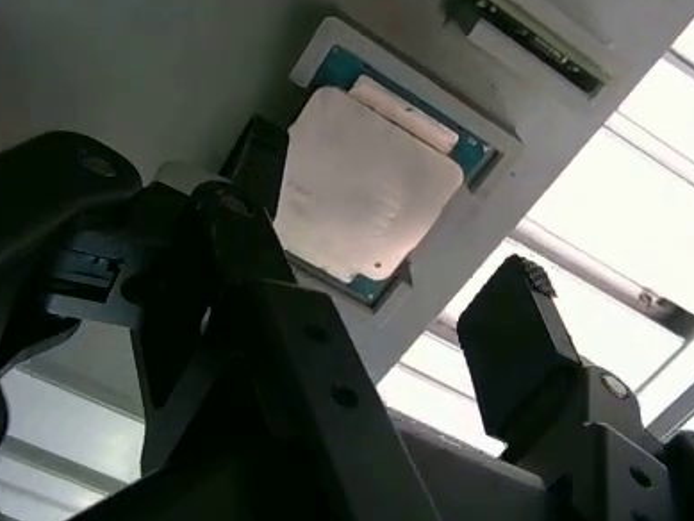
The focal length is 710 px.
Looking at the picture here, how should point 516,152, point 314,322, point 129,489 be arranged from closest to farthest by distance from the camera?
point 129,489, point 314,322, point 516,152

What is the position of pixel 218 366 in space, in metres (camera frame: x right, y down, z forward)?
(-0.018, 0.015, 0.098)

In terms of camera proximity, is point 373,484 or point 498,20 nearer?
point 373,484

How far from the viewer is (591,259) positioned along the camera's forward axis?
0.21 meters

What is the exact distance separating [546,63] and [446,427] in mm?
135

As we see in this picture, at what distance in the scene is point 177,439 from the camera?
101 millimetres

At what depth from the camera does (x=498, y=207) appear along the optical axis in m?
0.19

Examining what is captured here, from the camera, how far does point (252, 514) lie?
0.235 feet

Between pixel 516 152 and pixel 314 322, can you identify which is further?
pixel 516 152

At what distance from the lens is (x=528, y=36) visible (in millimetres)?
148

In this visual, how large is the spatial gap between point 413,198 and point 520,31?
0.05 meters

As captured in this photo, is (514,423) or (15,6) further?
(15,6)

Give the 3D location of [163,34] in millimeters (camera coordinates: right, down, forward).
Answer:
(-44, -54, 169)

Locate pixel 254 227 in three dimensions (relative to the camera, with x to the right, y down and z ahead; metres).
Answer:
(-0.015, -0.005, 0.111)

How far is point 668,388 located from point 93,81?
0.20 m

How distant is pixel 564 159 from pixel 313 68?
71 millimetres

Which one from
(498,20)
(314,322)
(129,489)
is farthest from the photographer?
(498,20)

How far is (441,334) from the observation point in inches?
8.69

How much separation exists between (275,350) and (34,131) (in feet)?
0.42

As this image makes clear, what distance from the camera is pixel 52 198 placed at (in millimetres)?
95

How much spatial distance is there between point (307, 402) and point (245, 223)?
0.138ft

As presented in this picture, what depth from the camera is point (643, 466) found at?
0.321 ft

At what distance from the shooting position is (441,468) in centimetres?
8.6
